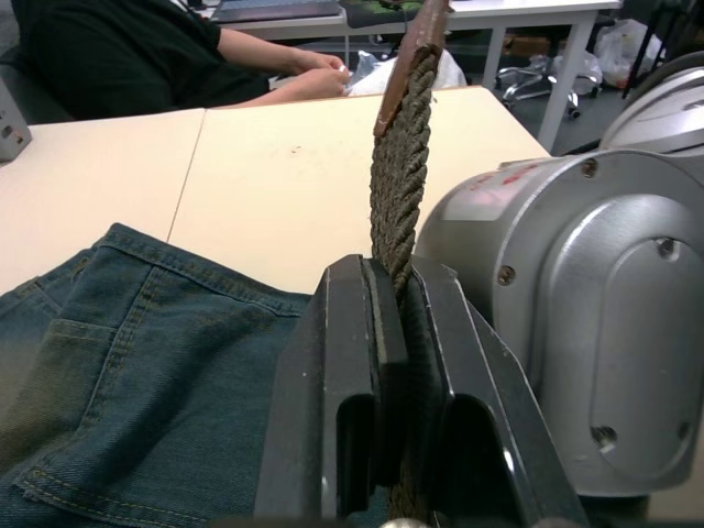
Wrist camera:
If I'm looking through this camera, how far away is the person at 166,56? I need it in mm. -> 825 mm
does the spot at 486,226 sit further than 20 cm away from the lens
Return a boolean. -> false
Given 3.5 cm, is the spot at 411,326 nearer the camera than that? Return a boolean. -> false
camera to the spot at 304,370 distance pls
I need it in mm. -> 61 mm
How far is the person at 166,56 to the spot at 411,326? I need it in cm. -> 92.9 cm
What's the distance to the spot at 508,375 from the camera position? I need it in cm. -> 6.1 cm
